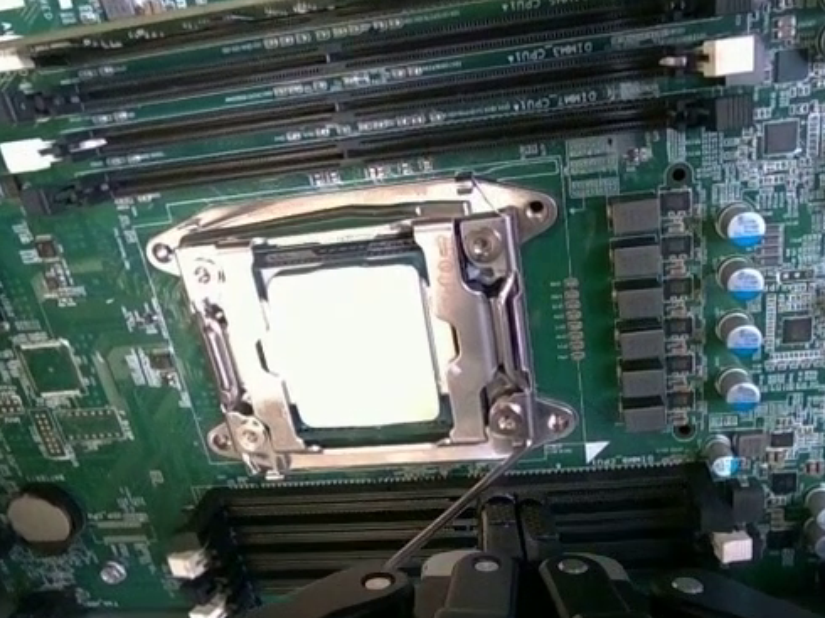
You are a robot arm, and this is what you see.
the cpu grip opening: 2 in
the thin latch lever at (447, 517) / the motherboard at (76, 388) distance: 4 in
